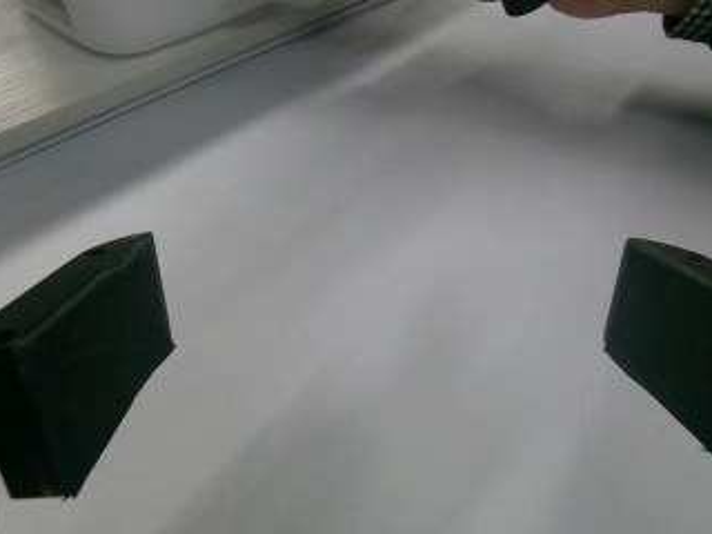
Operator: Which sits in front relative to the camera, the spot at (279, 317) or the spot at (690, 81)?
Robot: The spot at (279, 317)
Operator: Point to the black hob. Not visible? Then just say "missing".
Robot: missing
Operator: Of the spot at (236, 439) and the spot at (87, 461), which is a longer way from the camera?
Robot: The spot at (236, 439)
